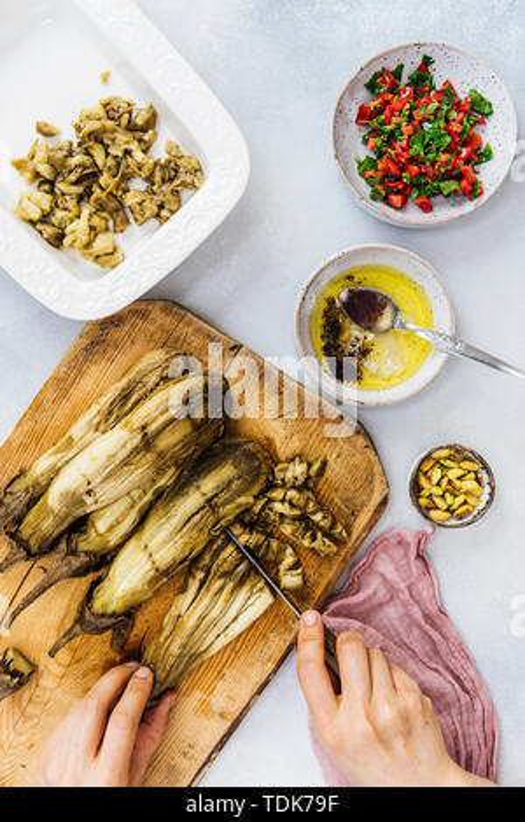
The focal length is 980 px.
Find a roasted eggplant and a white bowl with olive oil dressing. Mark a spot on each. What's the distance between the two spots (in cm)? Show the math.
Roasted eggplant: pixel (123, 513), depth: about 72.5 cm
White bowl with olive oil dressing: pixel (389, 348), depth: about 76.7 cm
Difference in the image plane: about 23.9 cm
Depth difference = 76.7 - 72.5 = 4.2 cm
Total distance = sqrt(difference in the image plane^2 + depth difference^2) = sqrt(23.9^2 + 4.2^2) = 24.3 cm
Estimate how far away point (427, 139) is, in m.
0.743
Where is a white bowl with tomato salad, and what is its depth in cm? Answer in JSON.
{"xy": [424, 133], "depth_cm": 74.4}
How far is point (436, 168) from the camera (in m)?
0.745
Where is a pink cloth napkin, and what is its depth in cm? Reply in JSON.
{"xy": [417, 646], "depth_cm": 77.9}
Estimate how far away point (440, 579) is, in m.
0.793
